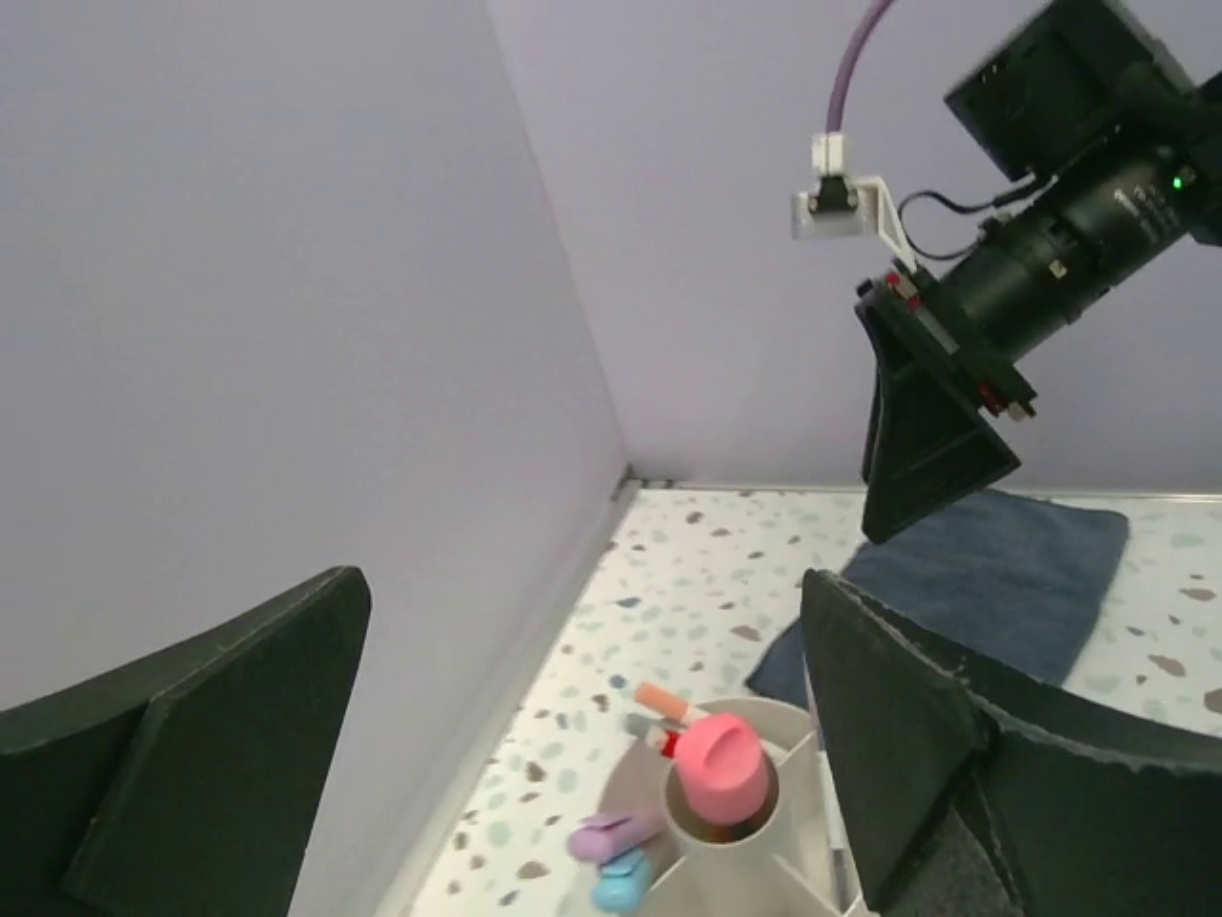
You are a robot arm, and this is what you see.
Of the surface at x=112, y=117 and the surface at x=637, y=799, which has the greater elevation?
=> the surface at x=112, y=117
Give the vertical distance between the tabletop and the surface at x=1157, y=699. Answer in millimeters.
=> around 0 mm
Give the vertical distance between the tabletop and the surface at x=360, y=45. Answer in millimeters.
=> around 472 mm
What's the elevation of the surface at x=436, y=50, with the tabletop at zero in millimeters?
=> around 455 mm
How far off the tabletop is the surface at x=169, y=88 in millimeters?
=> around 476 mm
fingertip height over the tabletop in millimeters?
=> around 363 mm
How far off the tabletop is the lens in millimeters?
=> around 459 mm
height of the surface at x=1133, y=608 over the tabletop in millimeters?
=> around 0 mm
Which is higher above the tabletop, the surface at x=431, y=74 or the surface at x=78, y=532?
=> the surface at x=431, y=74
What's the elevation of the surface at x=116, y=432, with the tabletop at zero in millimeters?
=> around 345 mm
